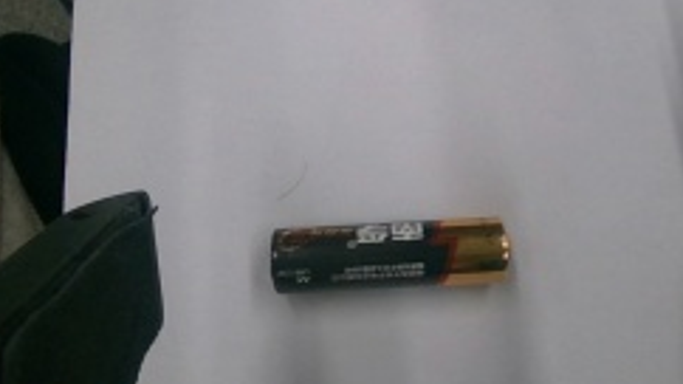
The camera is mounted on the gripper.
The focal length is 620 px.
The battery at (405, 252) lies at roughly 13 cm from the camera.
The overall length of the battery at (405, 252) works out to 5 cm.
